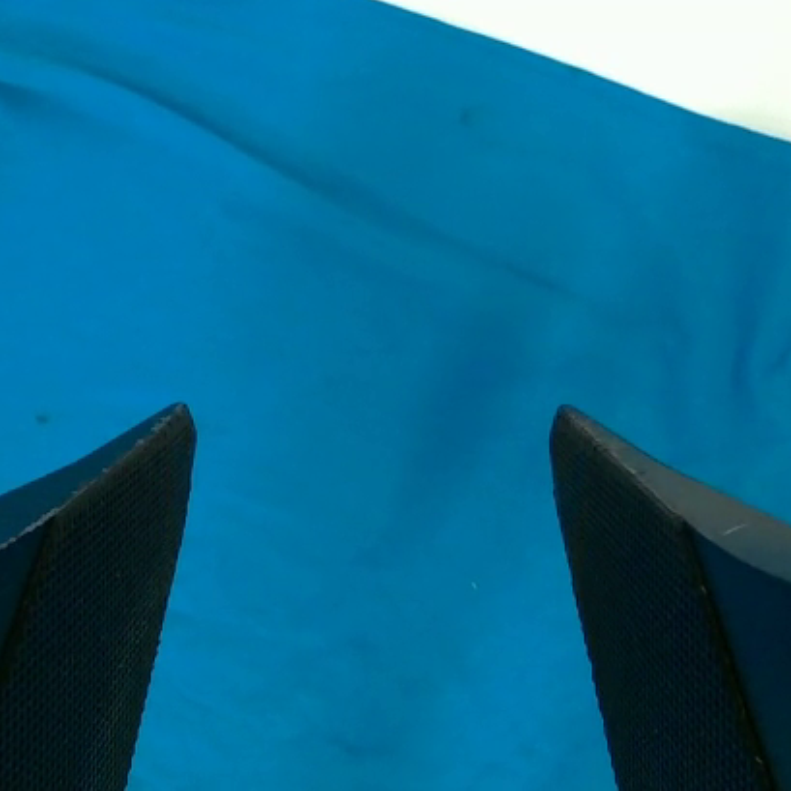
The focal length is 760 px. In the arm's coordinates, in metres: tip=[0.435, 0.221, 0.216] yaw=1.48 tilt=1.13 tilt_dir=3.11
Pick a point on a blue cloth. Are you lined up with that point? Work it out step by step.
Blue cloth: pixel (93, 171)
Going straight down, the gripper lands at: (434, 469)
Offset right in the image ≈ -0.168 m
Offset up in the image ≈ 0.150 m
Image right, in the arm's axes = (cos(yaw), sin(yaw)) = (cos(1.48), sin(1.48)) = (0.091, 0.996)
Image up, in the arm's axes = (-sin(yaw), cos(yaw)) = (-0.996, 0.091)
Move = offset right × image right + offset up × image up = -0.168 × (0.091, 0.996) + 0.150 × (-0.996, 0.091) = (-0.165, -0.154) m
New position = tip + move = (0.435, 0.221) + (-0.165, -0.154) = (0.270, 0.067) m
Length of the move = √((-0.165)² + (-0.154)²) = 0.226 m
Lined up (within 0.02 m)? 0.226 ≥ 0.02, so no
